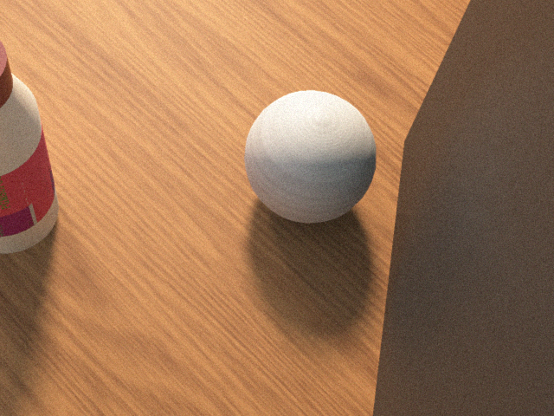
spatial distance the ball near (310, 156) to the surface at (280, 122) ... 2.0 cm.
the ball near (310, 156) camera distance ... 30.9 cm.
the surface at (370, 178)–the surface at (368, 200) distance ... 3.6 cm.
straight-line distance the surface at (404, 233) to the surface at (531, 295) ... 16.0 cm.
the surface at (370, 178)/the surface at (531, 295) closer to camera ... The surface at (531, 295).
the surface at (275, 315) camera distance ... 32.9 cm.
farther item, the surface at (368, 200) vs the surface at (280, 122) ... The surface at (368, 200).
